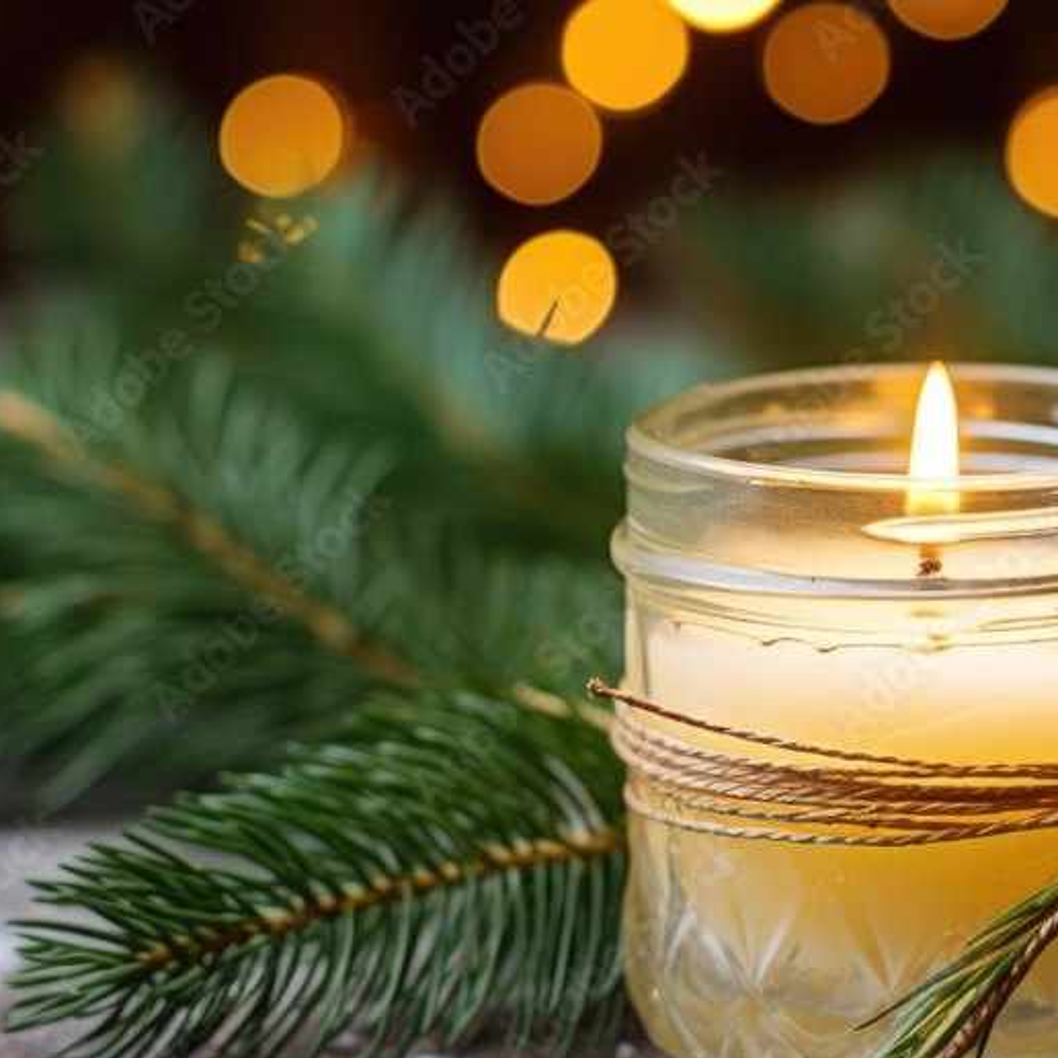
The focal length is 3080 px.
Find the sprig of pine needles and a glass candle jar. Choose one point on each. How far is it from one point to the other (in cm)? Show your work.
Sprig of pine needles: pixel (351, 905), depth ≈ 40.5 cm
Glass candle jar: pixel (917, 673), depth ≈ 36.9 cm
Offset across the image ≈ 7.8 cm
Depth offset = 40.5 - 36.9 = 3.6 cm
Total distance = √(offset across the image² + depth offset²) = √(7.8² + 3.6²) = 8.6 cm
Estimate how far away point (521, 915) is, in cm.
41.3
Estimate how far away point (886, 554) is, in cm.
37.1
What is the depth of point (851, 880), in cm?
37.4
